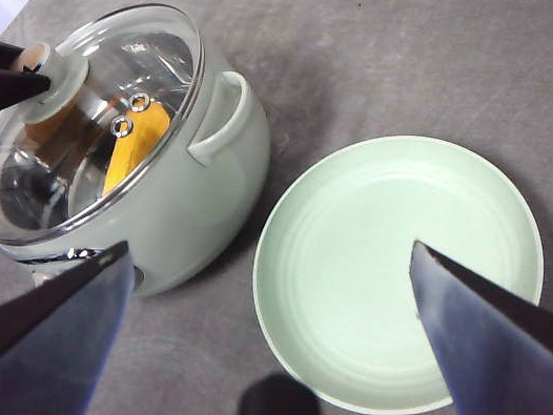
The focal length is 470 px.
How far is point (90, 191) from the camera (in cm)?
46.1
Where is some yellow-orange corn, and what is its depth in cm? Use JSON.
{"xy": [136, 147], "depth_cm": 42.1}
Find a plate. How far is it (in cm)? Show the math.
Location: (401, 269)
Opposite edges: (297, 378), (487, 161)
Size in pixels = sqrt((487 - 297)^2 + (378 - 161)^2) = 288 px
Real size: about 19.8 cm
Depth = focal length * real size / size in pixels = 470 * 19.8 / 288 = 32.3 cm
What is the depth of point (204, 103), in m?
0.35
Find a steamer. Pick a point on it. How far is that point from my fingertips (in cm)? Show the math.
Where the fingertips would meet: at (272, 252), depth: about 13.4 cm
Steamer: at (212, 184), depth: about 36.0 cm
Ahead = object depth - fingertip depth = 36.0 - 13.4 = 22.6 cm
Right of the fingertips: about -4.5 cm
Down from the fingertips: about -0.8 cm
Total distance = sqrt(ahead^2 + right^2 + down^2) = sqrt(22.6^2 + (-4.5)^2 + (-0.8)^2) = 23.1 cm
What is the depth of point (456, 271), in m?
0.11
